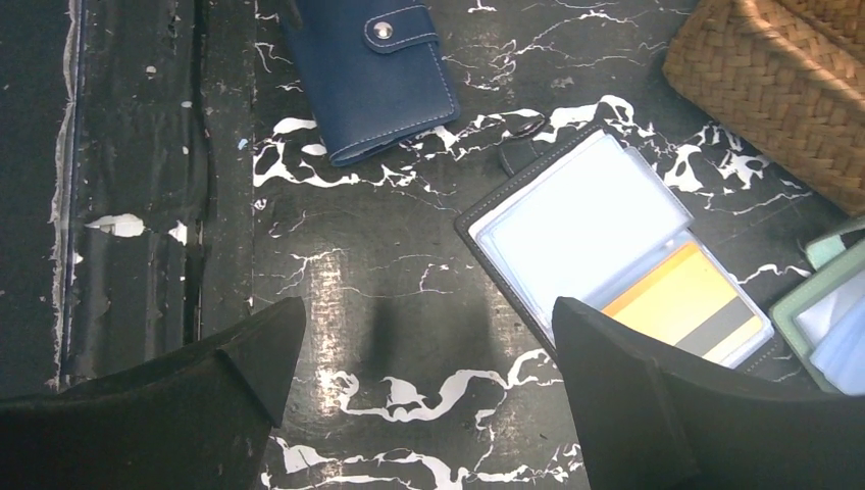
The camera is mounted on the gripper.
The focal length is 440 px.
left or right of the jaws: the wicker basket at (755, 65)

Right

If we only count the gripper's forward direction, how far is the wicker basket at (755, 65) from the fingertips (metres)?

0.11 m

